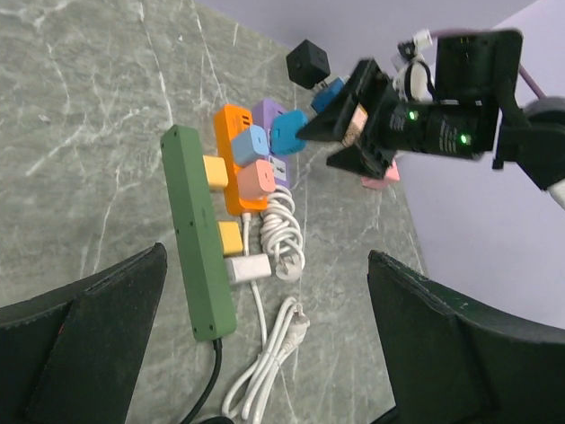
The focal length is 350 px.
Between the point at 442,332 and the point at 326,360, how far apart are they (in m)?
0.481

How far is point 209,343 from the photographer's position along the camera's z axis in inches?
15.77

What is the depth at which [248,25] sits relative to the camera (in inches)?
25.51

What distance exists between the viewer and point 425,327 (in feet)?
0.290

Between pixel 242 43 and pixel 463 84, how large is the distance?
0.421m

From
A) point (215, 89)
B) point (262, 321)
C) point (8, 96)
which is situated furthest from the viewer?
point (215, 89)

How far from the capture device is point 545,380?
52mm

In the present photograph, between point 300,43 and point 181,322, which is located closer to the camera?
point 181,322

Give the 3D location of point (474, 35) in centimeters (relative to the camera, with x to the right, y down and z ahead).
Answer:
(16.9, -15.5, 30.8)

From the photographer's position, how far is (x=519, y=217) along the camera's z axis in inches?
29.09

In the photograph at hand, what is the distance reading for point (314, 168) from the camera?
65.4 centimetres

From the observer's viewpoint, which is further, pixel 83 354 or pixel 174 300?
pixel 174 300

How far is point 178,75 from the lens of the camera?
0.497m

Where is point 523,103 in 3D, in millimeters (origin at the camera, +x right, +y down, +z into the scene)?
(510, -229, 742)

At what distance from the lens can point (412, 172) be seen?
90.5cm

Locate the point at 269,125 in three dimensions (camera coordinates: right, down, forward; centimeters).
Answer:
(-1.9, -13.2, 53.6)

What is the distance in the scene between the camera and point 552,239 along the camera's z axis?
69.9 cm

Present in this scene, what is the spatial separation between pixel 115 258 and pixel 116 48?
26.9cm

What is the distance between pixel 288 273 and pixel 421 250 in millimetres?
526

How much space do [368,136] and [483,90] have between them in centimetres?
11.7

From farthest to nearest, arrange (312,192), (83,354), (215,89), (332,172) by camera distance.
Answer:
1. (332,172)
2. (312,192)
3. (215,89)
4. (83,354)

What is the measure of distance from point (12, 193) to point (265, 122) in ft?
1.123
